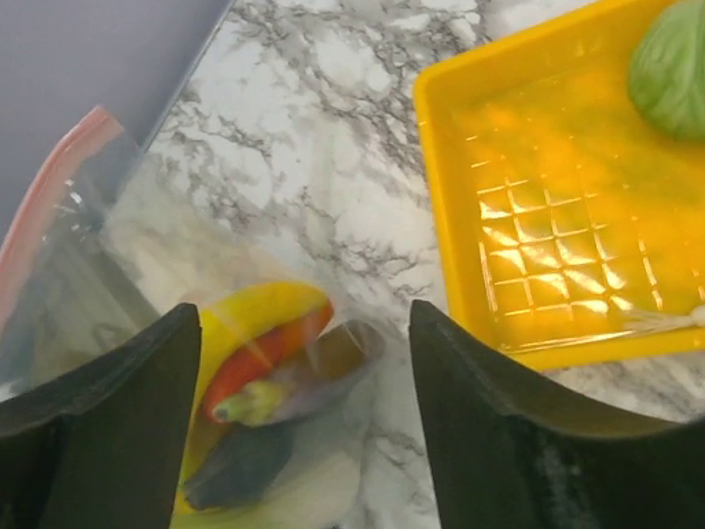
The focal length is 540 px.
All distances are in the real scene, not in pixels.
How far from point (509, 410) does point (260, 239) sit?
50.9cm

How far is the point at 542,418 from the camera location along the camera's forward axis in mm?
71

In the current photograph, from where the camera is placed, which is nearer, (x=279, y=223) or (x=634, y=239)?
(x=634, y=239)

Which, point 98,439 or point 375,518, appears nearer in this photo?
point 98,439

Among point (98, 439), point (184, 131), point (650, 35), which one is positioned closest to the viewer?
point (98, 439)

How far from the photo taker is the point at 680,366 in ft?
1.249

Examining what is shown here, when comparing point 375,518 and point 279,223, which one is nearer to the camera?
point 375,518

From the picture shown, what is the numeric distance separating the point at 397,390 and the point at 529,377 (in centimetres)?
39.0

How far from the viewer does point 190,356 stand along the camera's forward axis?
13.2cm

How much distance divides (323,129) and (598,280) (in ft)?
0.975

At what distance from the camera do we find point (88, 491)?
0.076m

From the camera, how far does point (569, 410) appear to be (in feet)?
0.246

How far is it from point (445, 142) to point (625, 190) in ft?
0.463

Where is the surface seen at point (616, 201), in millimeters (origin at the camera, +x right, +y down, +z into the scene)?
(198, -48, 412)

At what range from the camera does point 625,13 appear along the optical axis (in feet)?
1.242

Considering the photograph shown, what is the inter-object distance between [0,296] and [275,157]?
1.217ft

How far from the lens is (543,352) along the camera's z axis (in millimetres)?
365

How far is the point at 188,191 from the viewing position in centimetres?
63.1

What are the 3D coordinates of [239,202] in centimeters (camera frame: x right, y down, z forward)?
(-12.5, -6.9, 59.0)

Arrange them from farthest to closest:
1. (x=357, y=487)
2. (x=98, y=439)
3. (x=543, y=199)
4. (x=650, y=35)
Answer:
1. (x=357, y=487)
2. (x=543, y=199)
3. (x=650, y=35)
4. (x=98, y=439)

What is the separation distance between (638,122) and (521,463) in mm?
421

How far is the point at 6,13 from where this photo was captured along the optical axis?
0.531 meters

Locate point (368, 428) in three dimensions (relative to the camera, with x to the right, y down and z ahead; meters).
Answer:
(0.014, 0.142, 0.477)
